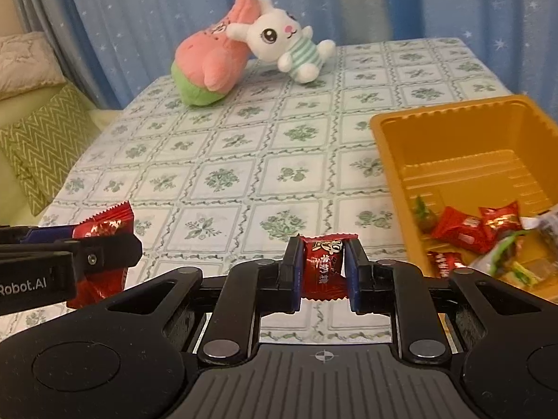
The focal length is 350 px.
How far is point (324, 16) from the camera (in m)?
0.888
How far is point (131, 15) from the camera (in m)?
1.048
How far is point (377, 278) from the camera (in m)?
0.097
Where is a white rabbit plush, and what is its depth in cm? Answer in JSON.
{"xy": [276, 37], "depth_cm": 60.8}
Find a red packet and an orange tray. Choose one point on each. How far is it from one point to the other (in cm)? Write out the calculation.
Red packet: at (323, 252), depth ~ 12.9 cm
Orange tray: at (466, 156), depth ~ 42.4 cm
Difference in the image plane ~ 18.7 cm
Depth difference = 42.4 - 12.9 = 29.5 cm
Total distance = sqrt(difference in the image plane**2 + depth difference**2) = sqrt(18.7**2 + 29.5**2) = 34.9 cm
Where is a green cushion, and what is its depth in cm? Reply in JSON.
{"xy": [41, 145], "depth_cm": 100.2}
